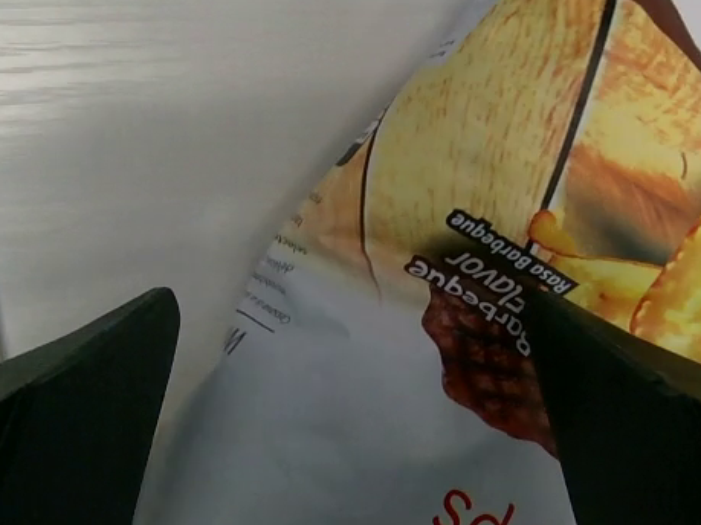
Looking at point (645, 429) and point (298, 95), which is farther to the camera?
point (298, 95)

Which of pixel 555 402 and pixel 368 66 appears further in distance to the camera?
pixel 368 66

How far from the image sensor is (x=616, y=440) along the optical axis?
0.101 metres

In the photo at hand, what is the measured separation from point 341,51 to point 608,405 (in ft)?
0.415

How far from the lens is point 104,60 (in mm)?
155

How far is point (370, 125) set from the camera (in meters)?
0.188

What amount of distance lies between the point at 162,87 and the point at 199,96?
1.0cm

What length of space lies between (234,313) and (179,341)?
18 mm

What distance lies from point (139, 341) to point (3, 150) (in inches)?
2.71

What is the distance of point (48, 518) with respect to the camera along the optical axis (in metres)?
0.091

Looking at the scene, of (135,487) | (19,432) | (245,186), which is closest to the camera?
(19,432)

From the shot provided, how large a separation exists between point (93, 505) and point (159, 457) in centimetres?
7.6

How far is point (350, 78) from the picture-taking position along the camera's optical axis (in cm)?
18.2

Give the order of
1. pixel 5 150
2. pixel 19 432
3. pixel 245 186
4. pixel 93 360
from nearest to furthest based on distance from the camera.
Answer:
pixel 19 432 < pixel 93 360 < pixel 5 150 < pixel 245 186

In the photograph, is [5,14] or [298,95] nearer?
[5,14]

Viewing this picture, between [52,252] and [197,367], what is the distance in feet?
0.173

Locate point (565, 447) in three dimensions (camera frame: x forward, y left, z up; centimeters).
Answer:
(12.5, -4.5, -3.9)

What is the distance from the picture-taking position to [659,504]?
0.286 feet

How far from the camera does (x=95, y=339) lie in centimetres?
10.9

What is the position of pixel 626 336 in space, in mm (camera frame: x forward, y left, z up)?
(113, -53, -14)

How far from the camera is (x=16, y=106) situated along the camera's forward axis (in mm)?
150

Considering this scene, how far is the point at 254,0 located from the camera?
0.167m

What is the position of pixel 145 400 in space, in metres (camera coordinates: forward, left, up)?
(0.130, 0.044, -0.030)
